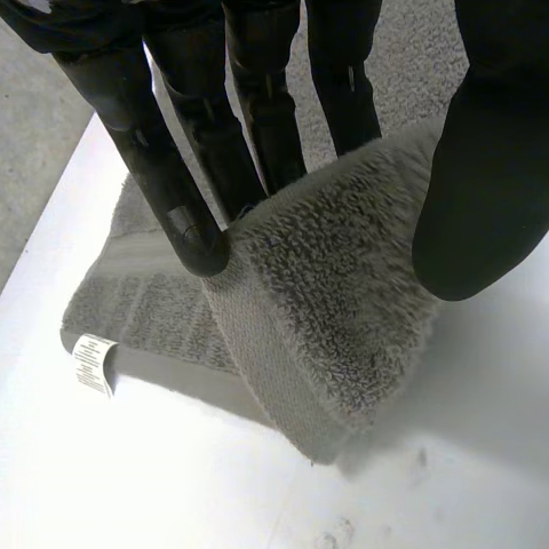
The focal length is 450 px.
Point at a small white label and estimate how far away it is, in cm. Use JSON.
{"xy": [92, 349], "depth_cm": 31.0}
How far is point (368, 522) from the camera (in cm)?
16.8
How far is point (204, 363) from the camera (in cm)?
25.0
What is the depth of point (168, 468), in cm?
24.2
